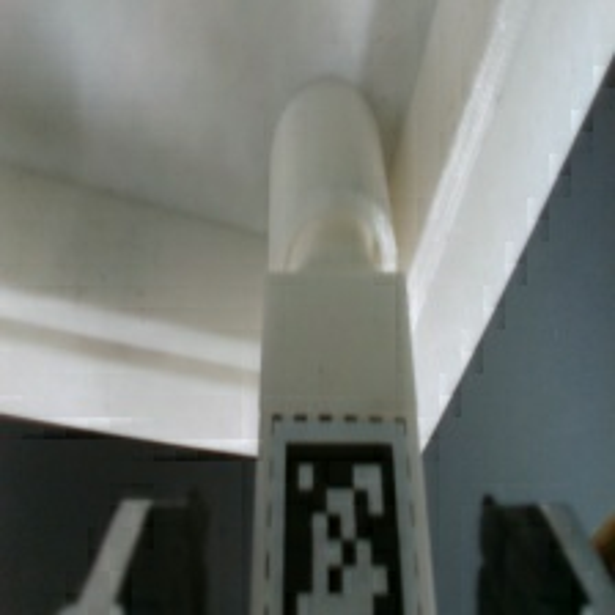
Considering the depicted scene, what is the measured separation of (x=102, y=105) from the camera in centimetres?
11.8

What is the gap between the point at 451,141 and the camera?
97 millimetres

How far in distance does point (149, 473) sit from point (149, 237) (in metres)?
0.093

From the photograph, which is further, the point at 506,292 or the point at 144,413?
the point at 506,292

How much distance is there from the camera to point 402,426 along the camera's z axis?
0.272 ft

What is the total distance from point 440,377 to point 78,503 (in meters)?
0.169

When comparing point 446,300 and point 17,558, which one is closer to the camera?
point 446,300

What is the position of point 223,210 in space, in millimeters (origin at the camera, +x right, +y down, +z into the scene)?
(-27, -16, 133)

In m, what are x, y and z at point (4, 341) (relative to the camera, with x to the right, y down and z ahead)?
(-0.082, 0.006, 0.115)

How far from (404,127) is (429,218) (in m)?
0.024

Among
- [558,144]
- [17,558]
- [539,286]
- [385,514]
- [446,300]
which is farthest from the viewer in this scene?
[17,558]

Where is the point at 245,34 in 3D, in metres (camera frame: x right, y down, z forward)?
(-0.017, -0.039, 0.112)

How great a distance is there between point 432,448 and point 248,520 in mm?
93

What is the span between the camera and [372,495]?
7.9 centimetres

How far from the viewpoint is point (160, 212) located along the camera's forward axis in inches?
5.11

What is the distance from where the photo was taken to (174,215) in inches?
5.15

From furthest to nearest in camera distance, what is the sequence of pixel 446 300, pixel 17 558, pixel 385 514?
pixel 17 558, pixel 446 300, pixel 385 514

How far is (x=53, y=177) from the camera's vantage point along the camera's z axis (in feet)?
0.411

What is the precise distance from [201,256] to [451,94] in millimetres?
73

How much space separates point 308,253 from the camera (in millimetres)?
100

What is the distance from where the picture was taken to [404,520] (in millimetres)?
78
